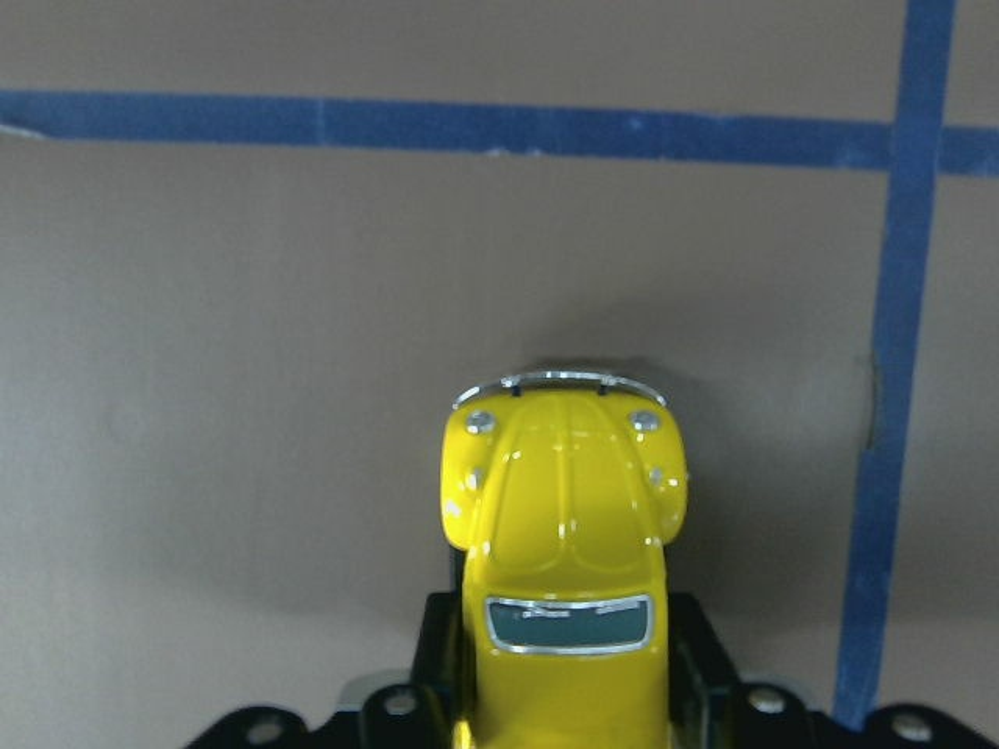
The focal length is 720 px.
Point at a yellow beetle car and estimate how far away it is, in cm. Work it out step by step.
Location: (564, 472)
Opposite edges: (464, 560), (664, 560)
Span in the image = 664 - 464 = 200 px
Real span ≈ 3.5 cm
Depth = focal length · real span / span in the image = 720 · 3.5 / 200 = 12.6 cm
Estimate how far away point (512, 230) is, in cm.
15.1
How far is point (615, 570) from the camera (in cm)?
12.6
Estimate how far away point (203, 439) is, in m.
0.158
